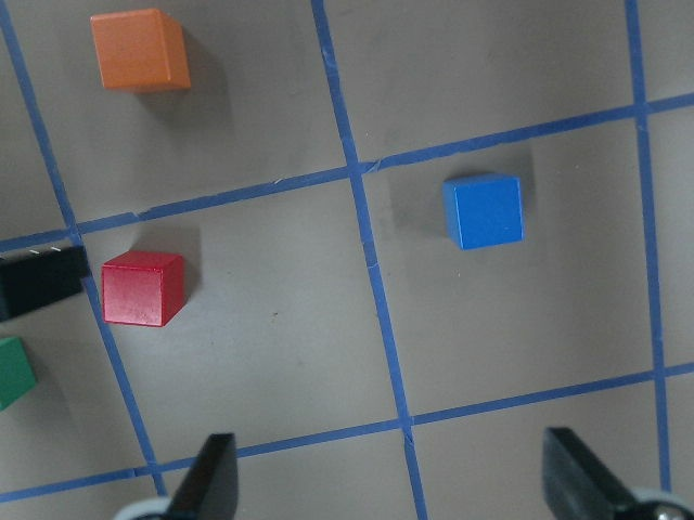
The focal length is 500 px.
(1) From the blue block at x=483, y=205, is the gripper toward the right or left edge of the image?
A: left B: right
Solution: A: left
(2) Would the red block at x=141, y=281 need to travel left to come in line with the gripper, which stays still?
A: Yes B: No
Solution: B: No
(3) Which vertical direction in the frame moves the gripper away from the red block at x=141, y=281?
A: down B: up
Solution: A: down
